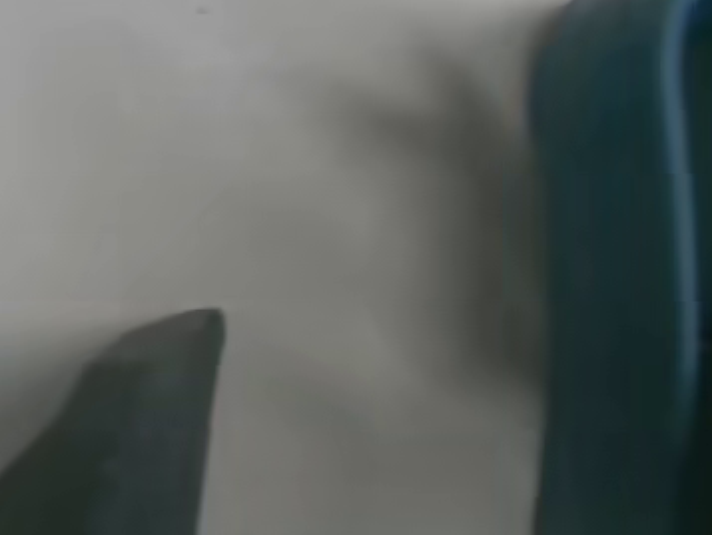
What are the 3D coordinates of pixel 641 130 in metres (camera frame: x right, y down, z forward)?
(0.029, -0.014, 0.079)

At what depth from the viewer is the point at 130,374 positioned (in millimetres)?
77

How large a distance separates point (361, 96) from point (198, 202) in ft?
0.092

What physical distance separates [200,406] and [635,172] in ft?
0.171

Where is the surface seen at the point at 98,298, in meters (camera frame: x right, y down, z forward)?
(-0.031, 0.004, 0.097)

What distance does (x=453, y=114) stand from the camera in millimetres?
118

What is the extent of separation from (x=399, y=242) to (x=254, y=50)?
0.033m

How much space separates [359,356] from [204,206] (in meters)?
0.030

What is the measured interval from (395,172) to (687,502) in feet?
0.195

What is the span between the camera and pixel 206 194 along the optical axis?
10.3cm

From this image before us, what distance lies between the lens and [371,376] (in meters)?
0.111

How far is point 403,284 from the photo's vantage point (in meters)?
0.114

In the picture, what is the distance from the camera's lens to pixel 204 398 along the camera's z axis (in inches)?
3.52

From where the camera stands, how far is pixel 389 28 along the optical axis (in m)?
0.114

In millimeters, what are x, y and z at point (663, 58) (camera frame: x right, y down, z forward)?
(30, -21, 77)

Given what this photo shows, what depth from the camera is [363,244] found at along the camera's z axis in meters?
0.112

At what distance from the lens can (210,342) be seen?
0.097 meters
